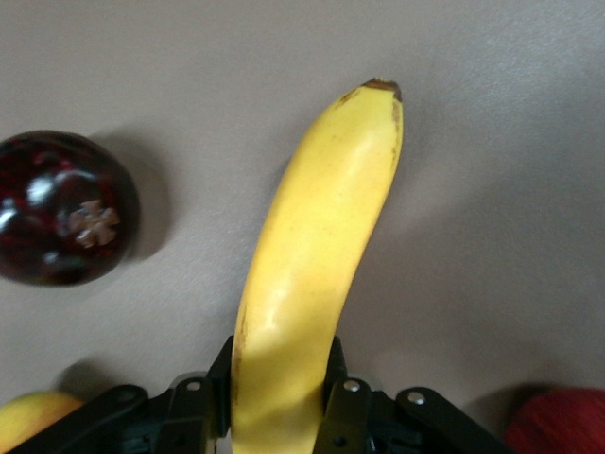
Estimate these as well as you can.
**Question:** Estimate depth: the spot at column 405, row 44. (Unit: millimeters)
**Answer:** ~157 mm

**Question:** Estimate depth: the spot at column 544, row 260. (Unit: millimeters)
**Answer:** ~159 mm

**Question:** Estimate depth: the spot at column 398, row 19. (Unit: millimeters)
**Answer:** ~156 mm

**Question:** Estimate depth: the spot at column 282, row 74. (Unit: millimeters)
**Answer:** ~163 mm

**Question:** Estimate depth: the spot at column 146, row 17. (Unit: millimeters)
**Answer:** ~166 mm

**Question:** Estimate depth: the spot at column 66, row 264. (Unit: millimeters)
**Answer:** ~134 mm

